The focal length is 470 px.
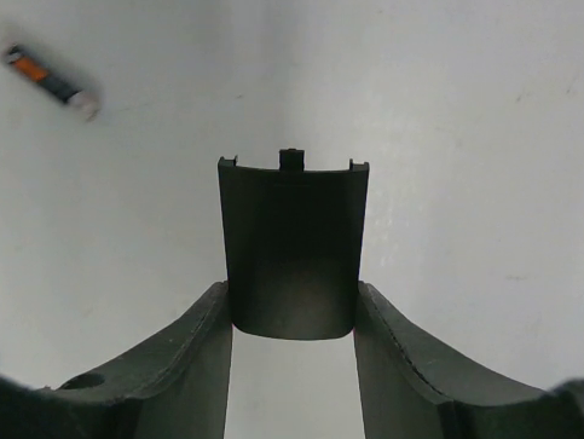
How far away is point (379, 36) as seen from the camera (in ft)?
0.64

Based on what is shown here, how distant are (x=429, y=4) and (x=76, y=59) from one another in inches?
5.74

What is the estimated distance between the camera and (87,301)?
0.23 metres

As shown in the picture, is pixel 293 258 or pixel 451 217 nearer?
pixel 293 258

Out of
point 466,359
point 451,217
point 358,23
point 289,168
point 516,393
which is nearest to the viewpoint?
point 516,393

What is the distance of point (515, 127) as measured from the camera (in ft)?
0.68

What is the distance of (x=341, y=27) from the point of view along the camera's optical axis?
0.640 ft

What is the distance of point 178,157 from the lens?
8.18 inches

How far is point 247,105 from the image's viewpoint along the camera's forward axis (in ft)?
0.66

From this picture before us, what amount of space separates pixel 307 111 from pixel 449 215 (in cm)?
8.0

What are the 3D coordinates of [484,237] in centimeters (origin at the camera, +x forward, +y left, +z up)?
(22.0, -9.0, -0.9)

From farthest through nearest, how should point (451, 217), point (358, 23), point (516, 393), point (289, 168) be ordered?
point (451, 217), point (358, 23), point (289, 168), point (516, 393)

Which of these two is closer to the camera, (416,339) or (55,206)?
(416,339)

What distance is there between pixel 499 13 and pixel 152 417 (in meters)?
0.20

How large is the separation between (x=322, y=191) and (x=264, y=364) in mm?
142

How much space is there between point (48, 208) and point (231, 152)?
0.284ft

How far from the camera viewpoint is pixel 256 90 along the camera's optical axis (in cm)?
20.1

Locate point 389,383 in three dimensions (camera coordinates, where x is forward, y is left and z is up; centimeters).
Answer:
(8.3, -1.7, -2.9)

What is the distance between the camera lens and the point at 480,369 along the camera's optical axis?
0.260 feet

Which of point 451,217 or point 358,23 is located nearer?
point 358,23

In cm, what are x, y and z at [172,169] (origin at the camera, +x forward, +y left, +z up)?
(20.9, 5.2, 2.2)

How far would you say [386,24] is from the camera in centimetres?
19.5

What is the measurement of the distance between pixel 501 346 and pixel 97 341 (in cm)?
20.2
